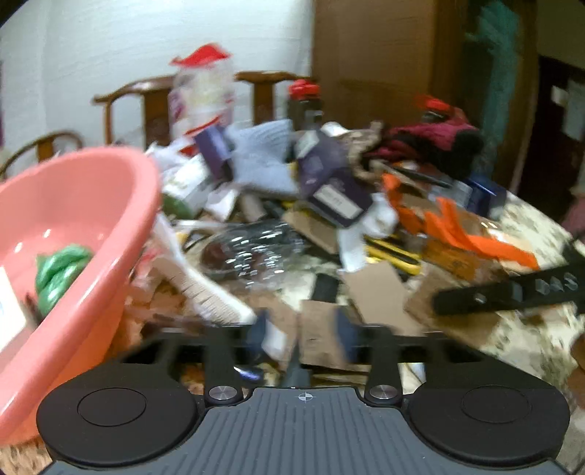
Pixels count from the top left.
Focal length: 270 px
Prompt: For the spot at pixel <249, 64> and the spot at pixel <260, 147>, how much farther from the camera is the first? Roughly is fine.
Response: Around 85 cm

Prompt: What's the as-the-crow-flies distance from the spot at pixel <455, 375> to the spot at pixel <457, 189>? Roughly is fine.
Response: Around 39 cm

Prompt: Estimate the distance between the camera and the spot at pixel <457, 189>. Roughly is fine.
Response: Around 38 cm

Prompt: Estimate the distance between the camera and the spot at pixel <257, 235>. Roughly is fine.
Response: Around 23 cm

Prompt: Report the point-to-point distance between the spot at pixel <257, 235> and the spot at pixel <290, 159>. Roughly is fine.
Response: Around 12 cm

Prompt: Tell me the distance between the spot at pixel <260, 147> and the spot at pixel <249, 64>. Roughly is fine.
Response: Around 118 cm

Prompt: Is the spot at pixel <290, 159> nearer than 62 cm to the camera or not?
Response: Yes

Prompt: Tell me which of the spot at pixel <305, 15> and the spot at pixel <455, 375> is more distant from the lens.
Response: The spot at pixel <305, 15>

